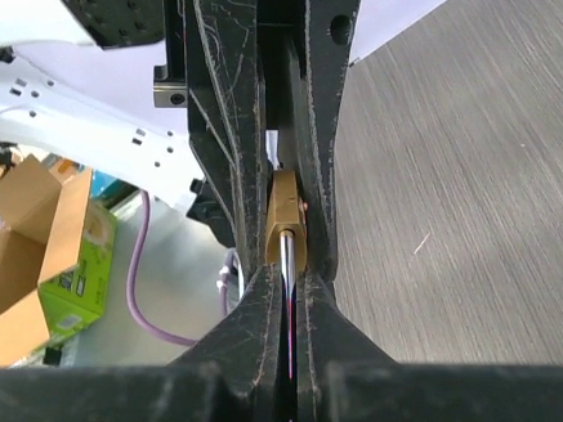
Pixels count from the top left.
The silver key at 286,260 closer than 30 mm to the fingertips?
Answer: yes
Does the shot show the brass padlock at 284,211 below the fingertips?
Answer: No.
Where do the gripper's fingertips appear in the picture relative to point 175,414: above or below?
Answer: The gripper's fingertips appear above point 175,414 in the picture.
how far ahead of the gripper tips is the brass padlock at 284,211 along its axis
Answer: It's 16 mm.
